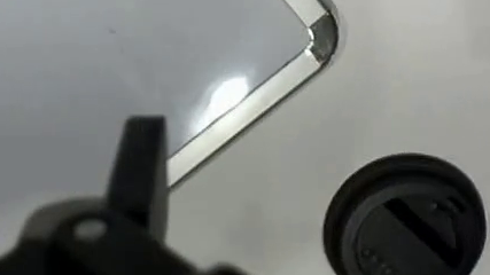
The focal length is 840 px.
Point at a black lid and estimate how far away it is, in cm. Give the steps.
Pixel: (406, 215)
Opposite edges: (324, 230), (485, 230)
Apparent size = 485 - 324 = 161 px
True size ≈ 8.0 cm
Distance = focal length × true size / apparent size = 840 × 8.0 / 161 = 41.7 cm
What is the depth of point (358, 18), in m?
0.402
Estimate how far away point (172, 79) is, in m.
0.405
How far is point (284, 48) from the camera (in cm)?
40.0
